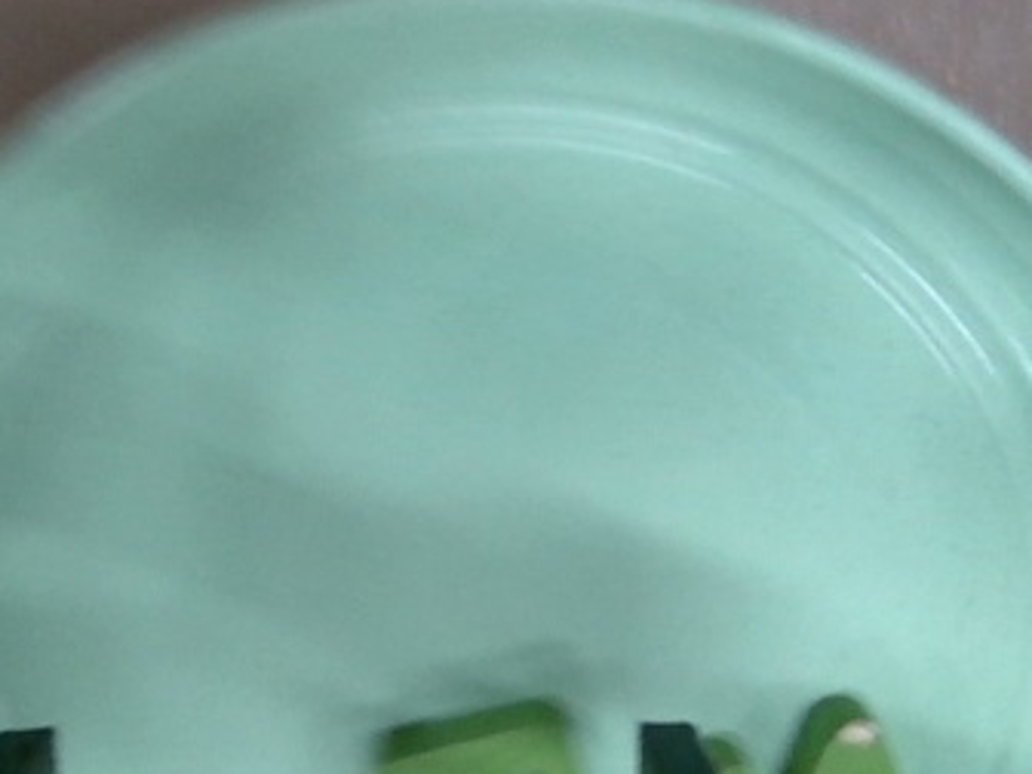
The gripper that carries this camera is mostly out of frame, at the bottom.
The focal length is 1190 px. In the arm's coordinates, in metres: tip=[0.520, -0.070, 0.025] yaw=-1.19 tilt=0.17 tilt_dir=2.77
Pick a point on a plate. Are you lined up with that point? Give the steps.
Plate: at (514, 299)
Where the gripper would land: (370, 681)
Offset right in the image ≈ 0.021 m
Offset up in the image ≈ 0.061 m
Image right, in the arm's axes = (cos(yaw), sin(yaw)) = (cos(-1.19), sin(-1.19)) = (0.372, -0.928)
Image up, in the arm's axes = (-sin(yaw), cos(yaw)) = (0.928, 0.372)
Move = offset right × image right + offset up × image up = 0.021 × (0.372, -0.928) + 0.061 × (0.928, 0.372) = (0.064, 0.003) m
Target = tip + move = (0.520, -0.070) + (0.064, 0.003) = (0.584, -0.067) m
Length of the move = √(0.064² + 0.003²) = 0.064 m
Lined up (within 0.02 m)? 0.064 ≥ 0.02, so no
